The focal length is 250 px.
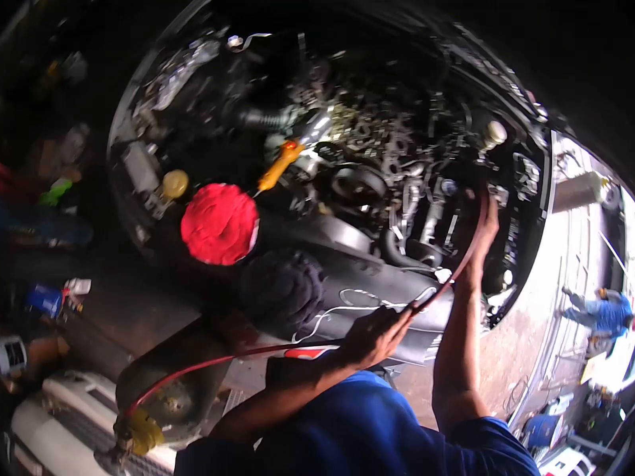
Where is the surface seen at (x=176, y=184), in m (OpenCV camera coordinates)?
(-0.355, -0.137, 0.536)

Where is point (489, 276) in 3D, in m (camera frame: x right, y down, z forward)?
(0.587, 0.127, 0.678)

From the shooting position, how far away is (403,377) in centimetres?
159.3

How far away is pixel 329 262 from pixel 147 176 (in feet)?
1.796

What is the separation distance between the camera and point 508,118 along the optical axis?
60.5cm

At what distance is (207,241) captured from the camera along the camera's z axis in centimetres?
54.2

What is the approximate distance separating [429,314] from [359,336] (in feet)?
1.094

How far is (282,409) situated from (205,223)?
16.97 inches

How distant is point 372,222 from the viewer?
763 mm

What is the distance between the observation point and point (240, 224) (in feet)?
1.761

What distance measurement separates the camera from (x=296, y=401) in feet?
1.099

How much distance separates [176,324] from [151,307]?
0.216 metres

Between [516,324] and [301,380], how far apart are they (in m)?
2.692

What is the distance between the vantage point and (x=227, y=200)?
0.527m

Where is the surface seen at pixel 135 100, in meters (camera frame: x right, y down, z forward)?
(-0.550, -0.425, 0.502)

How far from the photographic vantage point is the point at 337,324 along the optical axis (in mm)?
586

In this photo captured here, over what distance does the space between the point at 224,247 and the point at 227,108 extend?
1.158ft

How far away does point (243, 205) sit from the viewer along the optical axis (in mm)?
529
